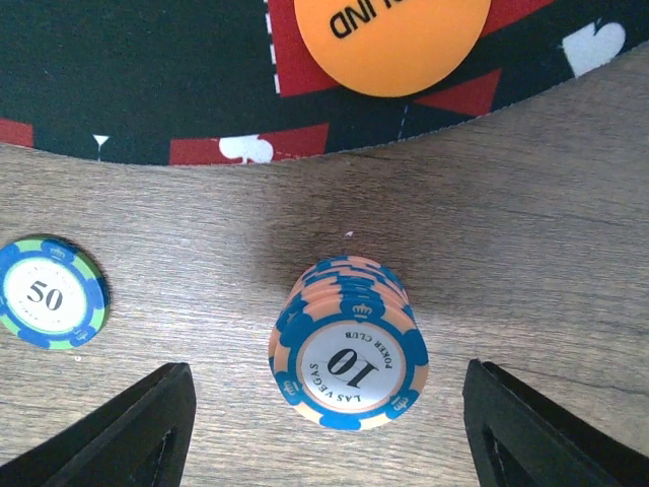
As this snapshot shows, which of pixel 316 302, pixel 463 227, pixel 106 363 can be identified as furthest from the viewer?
pixel 106 363

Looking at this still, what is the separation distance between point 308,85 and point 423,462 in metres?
0.138

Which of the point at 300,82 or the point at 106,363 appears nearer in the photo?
the point at 300,82

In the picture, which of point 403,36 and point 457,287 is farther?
point 457,287

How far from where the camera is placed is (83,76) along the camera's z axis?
0.361 feet

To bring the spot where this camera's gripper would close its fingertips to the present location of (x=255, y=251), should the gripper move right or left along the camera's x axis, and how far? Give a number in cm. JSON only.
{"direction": "left", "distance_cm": 2.3}

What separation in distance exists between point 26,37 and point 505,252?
151mm

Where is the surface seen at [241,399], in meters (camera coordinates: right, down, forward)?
(-0.029, 0.056, 0.143)

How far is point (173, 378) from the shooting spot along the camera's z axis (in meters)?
0.083

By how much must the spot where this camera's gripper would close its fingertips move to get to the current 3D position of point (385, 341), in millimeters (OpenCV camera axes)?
(14, -10, 2)

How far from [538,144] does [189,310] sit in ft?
0.395

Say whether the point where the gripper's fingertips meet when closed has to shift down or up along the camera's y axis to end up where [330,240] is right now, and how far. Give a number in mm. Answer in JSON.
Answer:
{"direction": "up", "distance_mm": 35}

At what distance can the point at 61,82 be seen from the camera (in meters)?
0.111

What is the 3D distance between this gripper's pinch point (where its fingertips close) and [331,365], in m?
0.006

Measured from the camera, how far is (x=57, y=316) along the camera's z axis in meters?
0.132

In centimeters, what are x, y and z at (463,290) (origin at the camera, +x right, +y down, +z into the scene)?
(4.5, 1.5, 12.7)

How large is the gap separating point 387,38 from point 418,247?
60 millimetres

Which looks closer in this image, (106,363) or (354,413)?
(354,413)

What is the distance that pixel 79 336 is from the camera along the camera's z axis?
0.440 ft

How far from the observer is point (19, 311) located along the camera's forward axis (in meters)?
0.132

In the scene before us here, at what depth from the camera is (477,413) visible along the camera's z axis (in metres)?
0.087

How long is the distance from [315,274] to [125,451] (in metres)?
0.064

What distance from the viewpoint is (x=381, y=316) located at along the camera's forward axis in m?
0.096

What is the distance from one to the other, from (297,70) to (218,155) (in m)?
0.033

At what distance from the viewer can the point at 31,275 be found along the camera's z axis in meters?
0.128

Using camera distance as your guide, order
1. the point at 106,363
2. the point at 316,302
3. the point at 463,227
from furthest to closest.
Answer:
the point at 106,363 → the point at 463,227 → the point at 316,302

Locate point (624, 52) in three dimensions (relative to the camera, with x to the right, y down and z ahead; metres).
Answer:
(0.079, -0.050, 0.103)
